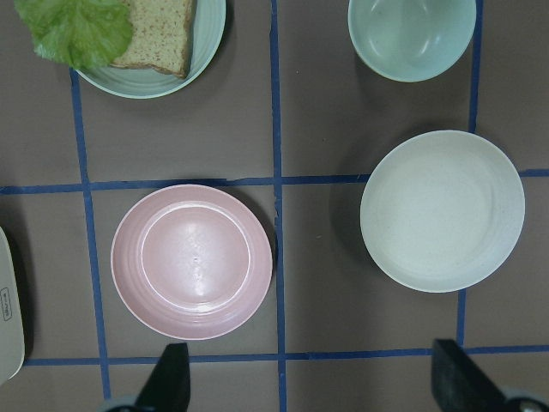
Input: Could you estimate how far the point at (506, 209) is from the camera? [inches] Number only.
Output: 19.5
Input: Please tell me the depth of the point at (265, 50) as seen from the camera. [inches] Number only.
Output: 18.7
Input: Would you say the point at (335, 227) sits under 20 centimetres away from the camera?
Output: nope
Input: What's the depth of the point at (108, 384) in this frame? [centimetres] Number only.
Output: 54.5
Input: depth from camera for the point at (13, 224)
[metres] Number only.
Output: 0.508
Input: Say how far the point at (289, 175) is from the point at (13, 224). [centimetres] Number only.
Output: 36.0
